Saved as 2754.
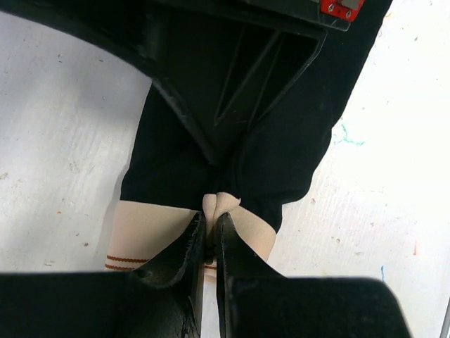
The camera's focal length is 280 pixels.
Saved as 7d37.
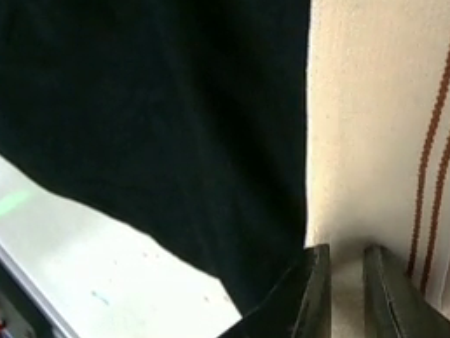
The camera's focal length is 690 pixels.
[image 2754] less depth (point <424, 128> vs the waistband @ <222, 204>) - the waistband @ <222, 204>
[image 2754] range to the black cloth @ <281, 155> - 0.156 metres
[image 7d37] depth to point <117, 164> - 0.216 metres
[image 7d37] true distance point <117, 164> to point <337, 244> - 0.093 metres
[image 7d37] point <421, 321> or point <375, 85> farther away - point <375, 85>
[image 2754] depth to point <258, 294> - 0.032 metres
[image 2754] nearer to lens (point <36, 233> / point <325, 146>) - point <36, 233>
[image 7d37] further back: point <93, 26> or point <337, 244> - point <93, 26>
